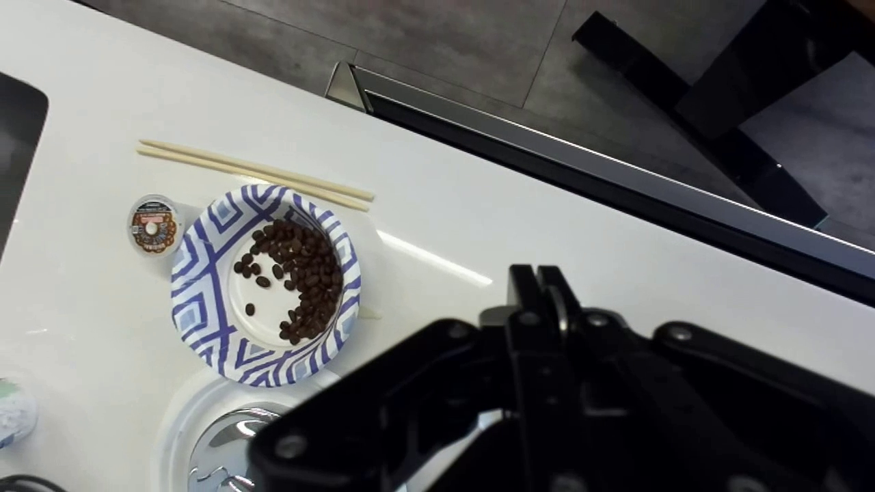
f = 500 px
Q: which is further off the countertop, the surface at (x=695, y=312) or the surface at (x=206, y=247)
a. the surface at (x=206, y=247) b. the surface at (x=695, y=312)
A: a. the surface at (x=206, y=247)
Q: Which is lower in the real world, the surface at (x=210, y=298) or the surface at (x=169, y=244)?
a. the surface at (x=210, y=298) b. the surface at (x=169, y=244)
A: a. the surface at (x=210, y=298)
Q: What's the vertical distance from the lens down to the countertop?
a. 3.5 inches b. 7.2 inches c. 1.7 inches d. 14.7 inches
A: d. 14.7 inches
